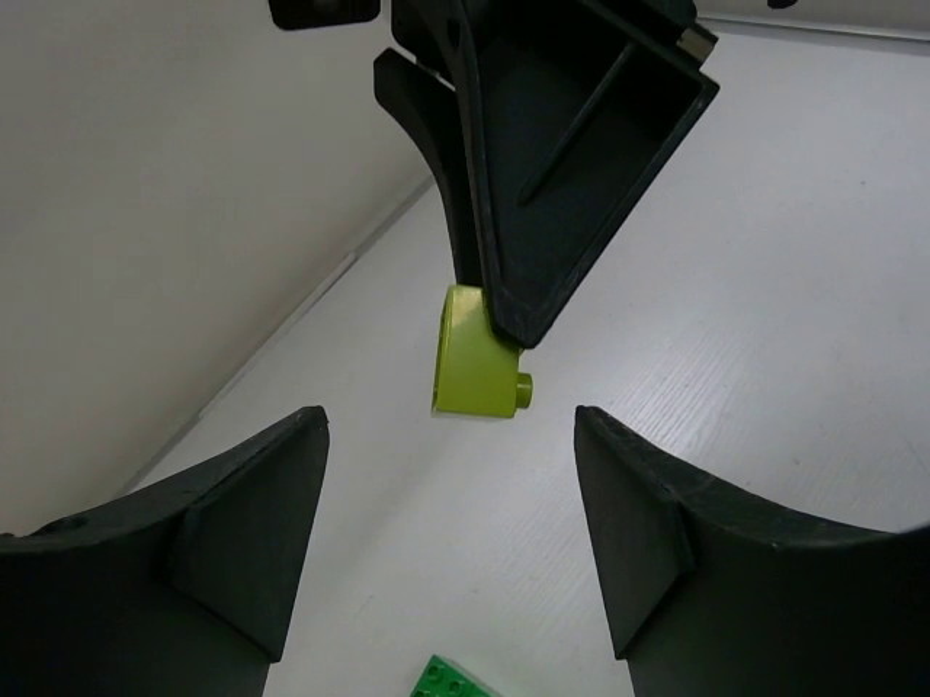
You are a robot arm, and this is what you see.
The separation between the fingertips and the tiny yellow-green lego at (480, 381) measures 0.7 in.
